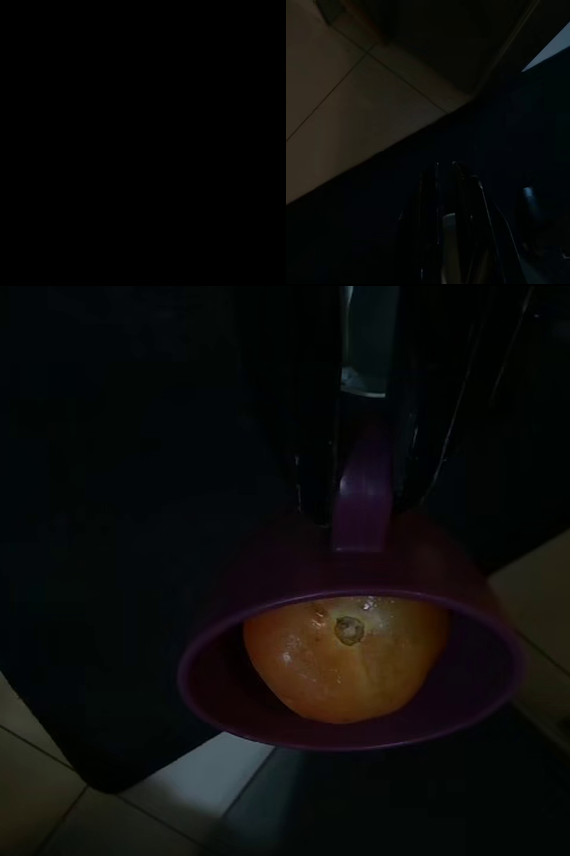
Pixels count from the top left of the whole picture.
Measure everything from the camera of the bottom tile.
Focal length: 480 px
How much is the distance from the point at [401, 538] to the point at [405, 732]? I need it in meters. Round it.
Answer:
0.07 m
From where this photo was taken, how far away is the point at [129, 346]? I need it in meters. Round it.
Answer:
0.43 m
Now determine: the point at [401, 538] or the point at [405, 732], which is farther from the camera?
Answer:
the point at [405, 732]
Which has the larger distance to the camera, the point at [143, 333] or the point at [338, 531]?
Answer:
the point at [143, 333]
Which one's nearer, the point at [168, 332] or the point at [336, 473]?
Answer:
the point at [336, 473]
